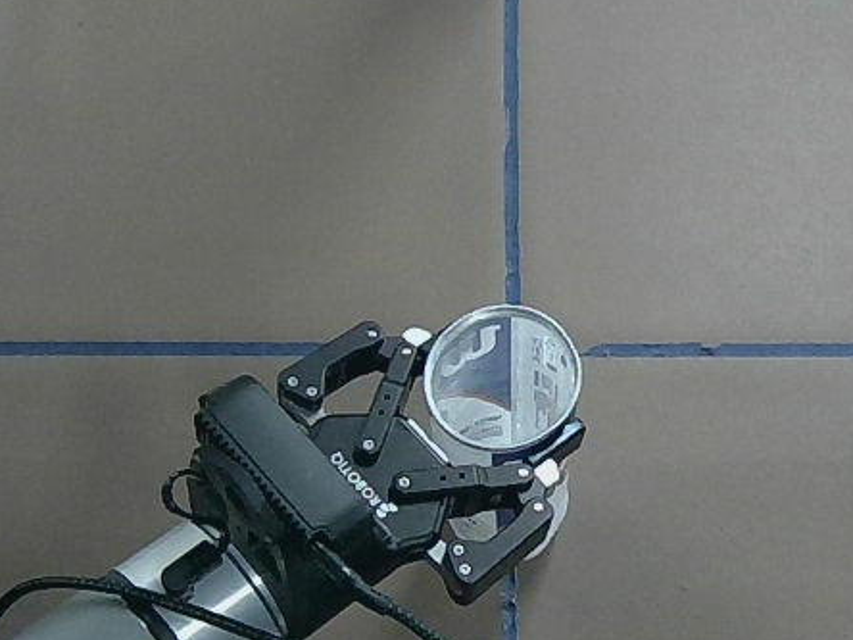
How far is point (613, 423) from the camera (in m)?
0.885
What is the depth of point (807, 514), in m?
0.857
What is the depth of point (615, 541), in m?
0.853
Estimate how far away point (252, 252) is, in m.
0.926
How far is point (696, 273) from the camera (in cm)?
92.2
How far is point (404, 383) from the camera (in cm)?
64.9
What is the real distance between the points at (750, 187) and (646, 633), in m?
0.333
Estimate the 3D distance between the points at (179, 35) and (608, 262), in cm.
36.2
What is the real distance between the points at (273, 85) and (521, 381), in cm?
37.4
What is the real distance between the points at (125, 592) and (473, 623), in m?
0.303
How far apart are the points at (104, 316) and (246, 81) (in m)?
0.209
